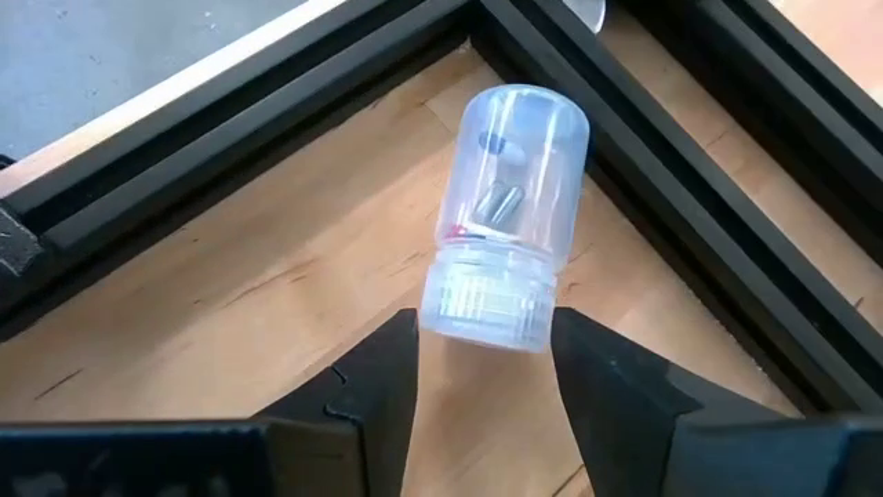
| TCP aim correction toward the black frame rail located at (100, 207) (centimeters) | left by 9 / up by 3 |
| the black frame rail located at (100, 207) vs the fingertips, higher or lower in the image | higher |
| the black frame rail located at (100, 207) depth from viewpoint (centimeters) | 11 |
